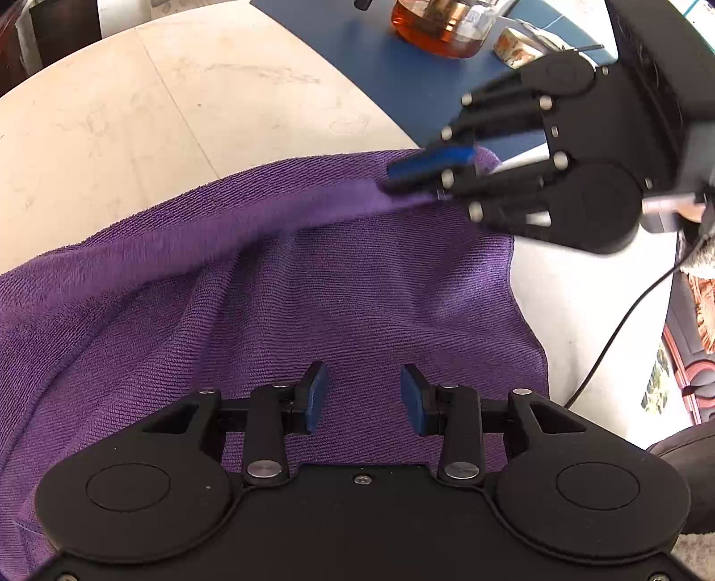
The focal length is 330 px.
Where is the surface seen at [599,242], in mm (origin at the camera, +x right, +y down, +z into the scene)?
(102, -22, 117)

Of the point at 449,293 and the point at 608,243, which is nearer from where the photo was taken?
the point at 608,243

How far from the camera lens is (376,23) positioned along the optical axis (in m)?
0.294

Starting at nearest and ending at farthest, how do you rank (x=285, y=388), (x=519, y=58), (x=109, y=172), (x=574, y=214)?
(x=285, y=388), (x=574, y=214), (x=109, y=172), (x=519, y=58)

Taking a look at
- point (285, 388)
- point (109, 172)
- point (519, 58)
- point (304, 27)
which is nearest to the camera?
point (285, 388)

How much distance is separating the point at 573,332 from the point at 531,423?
0.170m

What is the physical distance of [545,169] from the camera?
5.20 inches

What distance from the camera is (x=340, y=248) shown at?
159 mm

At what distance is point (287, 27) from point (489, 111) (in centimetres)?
22.6

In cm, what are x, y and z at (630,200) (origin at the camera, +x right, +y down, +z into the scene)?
(11.4, -3.9, 10.4)

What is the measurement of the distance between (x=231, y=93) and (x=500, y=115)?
181mm

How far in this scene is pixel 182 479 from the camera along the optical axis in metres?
0.048

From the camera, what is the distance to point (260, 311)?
0.134 m

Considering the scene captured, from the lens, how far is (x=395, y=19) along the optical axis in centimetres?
29.8

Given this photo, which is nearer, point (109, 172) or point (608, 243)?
point (608, 243)

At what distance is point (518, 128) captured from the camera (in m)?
0.157

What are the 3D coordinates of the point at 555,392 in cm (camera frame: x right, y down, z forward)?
(12.5, 6.4, 18.3)

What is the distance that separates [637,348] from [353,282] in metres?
0.258

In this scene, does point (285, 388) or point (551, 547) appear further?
point (285, 388)

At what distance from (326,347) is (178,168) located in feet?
0.453

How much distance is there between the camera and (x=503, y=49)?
0.349 m

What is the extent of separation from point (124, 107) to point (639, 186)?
318 millimetres

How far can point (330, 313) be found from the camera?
0.144m
